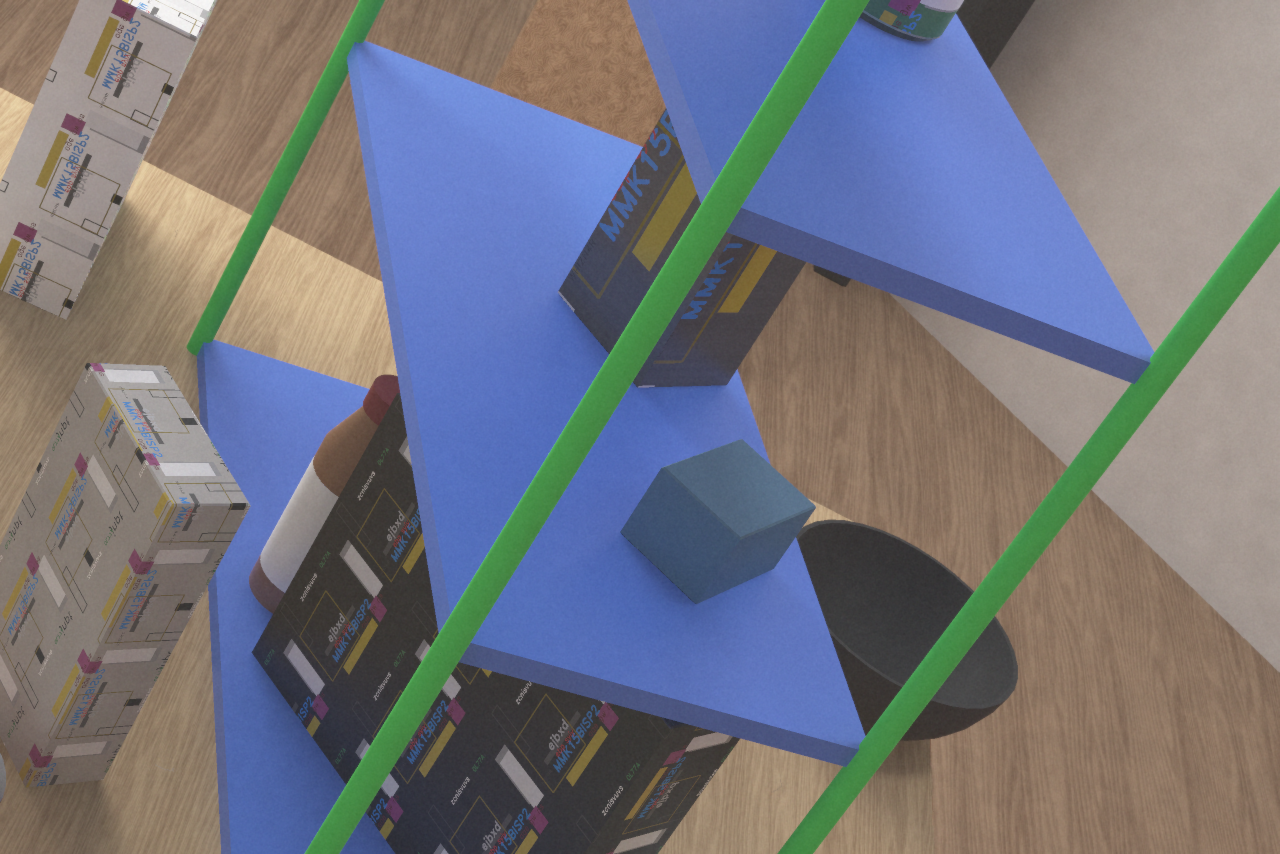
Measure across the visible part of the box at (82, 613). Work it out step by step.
Actual size: about 18.1 cm
Endpoints: (13, 760), (185, 399)
Size in the image = sqrt((185 - 13)^2 + (760 - 399)^2) = 400 px
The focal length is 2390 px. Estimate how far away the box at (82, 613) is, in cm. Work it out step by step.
Distance = focal length * actual size / size in the image = 2390 * 18.1 / 400 = 108.1 cm
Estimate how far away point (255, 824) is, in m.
1.088
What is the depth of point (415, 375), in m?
1.041
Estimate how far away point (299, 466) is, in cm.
132.4
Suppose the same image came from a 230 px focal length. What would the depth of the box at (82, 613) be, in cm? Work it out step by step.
Distance = focal length * actual size / size in the image = 230 * 18.1 / 400 = 10.4 cm
